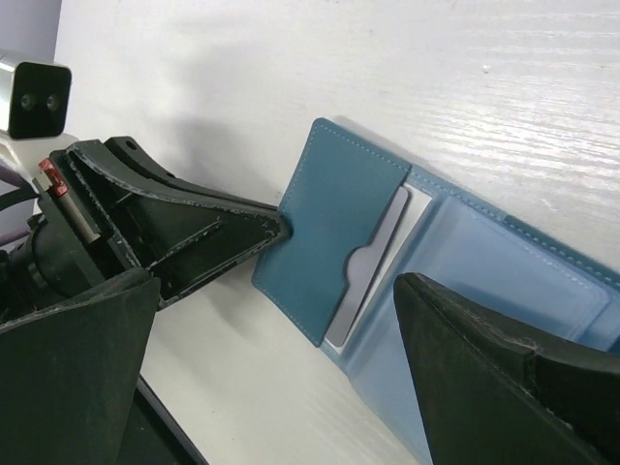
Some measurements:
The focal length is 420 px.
[INFO] nearest pick (point (383,245), point (555,325)): Point (555,325)
[INFO] nearest pick (point (102,25), point (112,273)): Point (112,273)
[INFO] nearest pick (point (391,367), point (29,35)): Point (391,367)
[INFO] point (609,76) depth estimate: 145 mm
[INFO] point (29,35) distance from point (609,76): 647 mm
